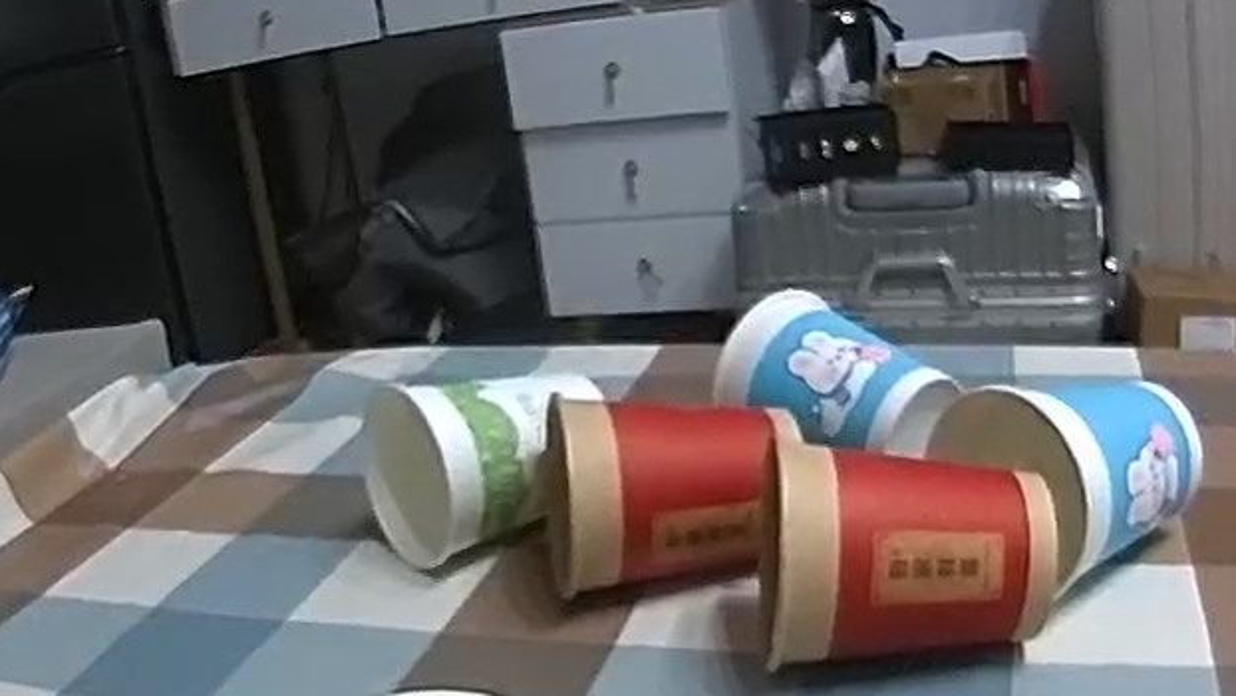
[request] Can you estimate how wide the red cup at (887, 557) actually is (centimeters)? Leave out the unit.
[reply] 5
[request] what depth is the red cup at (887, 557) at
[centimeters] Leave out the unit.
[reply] 33
